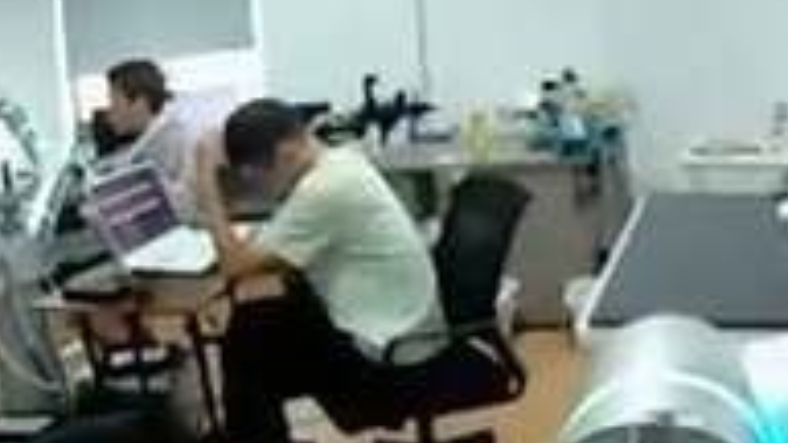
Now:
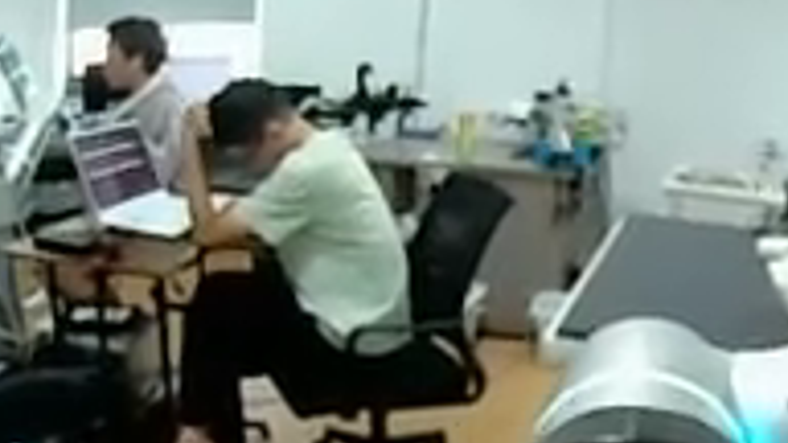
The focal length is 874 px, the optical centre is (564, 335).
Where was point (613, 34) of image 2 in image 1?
[610, 15]
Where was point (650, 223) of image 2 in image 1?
[670, 200]
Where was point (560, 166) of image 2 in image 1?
[575, 152]
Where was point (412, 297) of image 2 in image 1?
[444, 302]
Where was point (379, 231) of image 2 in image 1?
[402, 242]
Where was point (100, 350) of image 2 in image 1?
[142, 391]
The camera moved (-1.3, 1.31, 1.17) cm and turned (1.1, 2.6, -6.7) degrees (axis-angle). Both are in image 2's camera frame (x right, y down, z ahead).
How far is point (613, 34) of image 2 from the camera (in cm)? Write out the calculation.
Match in image 1: (610, 15)
Lens distortion: too large to triangulate
Depth: about 470.3 cm
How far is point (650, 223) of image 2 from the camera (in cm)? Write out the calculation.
Match in image 1: (670, 200)
Lens distortion: small
Without the rotation = (670, 200) rotated by (-1.1, -2.6, 6.7) degrees = (644, 229)
Disparity in x = 644 - 650 = -6 px, too small to triangulate
Depth: about 237.6 cm
